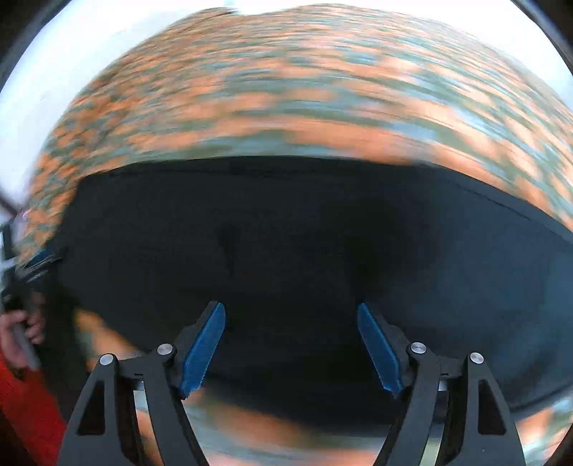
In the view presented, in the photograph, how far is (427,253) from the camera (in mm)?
106

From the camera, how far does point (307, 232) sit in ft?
0.422

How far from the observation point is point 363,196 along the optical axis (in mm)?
127

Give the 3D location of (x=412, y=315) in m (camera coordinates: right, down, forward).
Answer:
(0.063, 0.035, 0.098)

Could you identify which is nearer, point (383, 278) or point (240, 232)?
point (383, 278)

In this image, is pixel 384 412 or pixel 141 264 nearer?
pixel 384 412

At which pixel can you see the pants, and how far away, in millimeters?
[286, 233], 131 millimeters

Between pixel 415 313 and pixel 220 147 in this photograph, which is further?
pixel 220 147

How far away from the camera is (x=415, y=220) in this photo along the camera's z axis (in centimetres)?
11.3

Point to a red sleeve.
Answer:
(25, 412)

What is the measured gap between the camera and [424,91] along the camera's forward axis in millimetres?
148

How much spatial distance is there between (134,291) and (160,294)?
0.032 metres

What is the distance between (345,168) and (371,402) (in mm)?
140

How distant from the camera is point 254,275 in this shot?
0.127m

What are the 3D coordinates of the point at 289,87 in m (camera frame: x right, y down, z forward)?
(0.000, -0.183, 0.205)

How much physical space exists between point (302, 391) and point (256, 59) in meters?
0.482

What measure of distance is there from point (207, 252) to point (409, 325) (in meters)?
0.129

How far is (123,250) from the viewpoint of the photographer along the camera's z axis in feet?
0.535

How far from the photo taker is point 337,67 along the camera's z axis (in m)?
0.208
